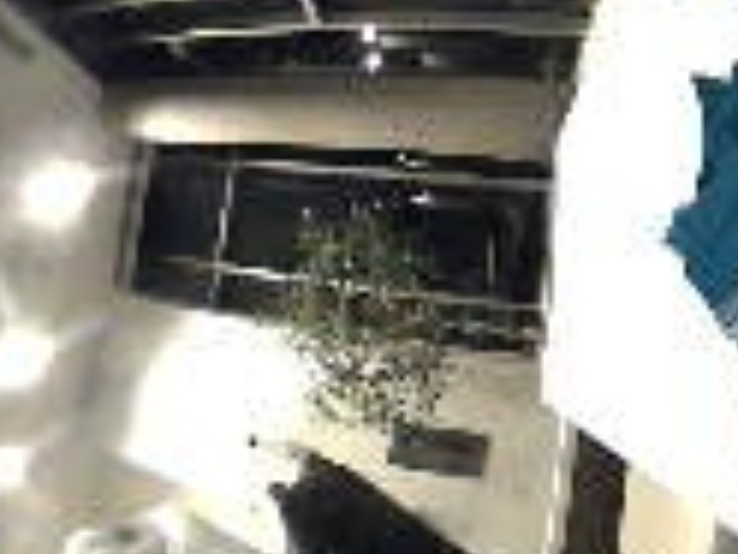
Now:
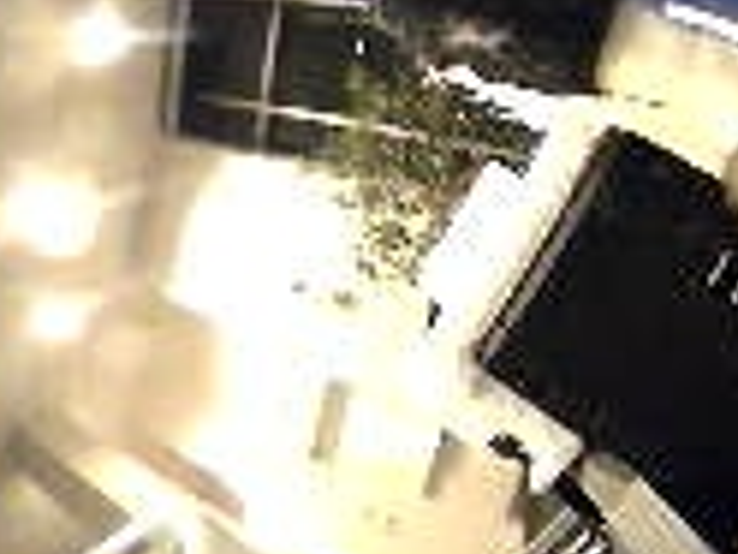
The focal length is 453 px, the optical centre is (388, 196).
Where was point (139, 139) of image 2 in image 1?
[94, 287]
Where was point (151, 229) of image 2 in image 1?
[101, 383]
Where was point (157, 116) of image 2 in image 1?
[113, 268]
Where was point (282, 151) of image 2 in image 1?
[235, 308]
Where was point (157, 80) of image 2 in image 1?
[116, 230]
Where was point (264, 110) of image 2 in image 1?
[218, 268]
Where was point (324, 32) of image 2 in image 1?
[277, 197]
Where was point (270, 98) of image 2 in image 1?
[224, 257]
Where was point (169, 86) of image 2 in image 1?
[127, 239]
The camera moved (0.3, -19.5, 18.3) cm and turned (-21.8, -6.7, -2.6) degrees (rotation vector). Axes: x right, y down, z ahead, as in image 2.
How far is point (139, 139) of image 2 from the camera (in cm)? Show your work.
Match in image 1: (94, 287)
Lens distortion: too large to triangulate
Estimated depth ≈ 318.4 cm
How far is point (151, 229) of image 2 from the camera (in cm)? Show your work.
Match in image 1: (101, 383)
Lens distortion: too large to triangulate
Estimated depth ≈ 338.9 cm
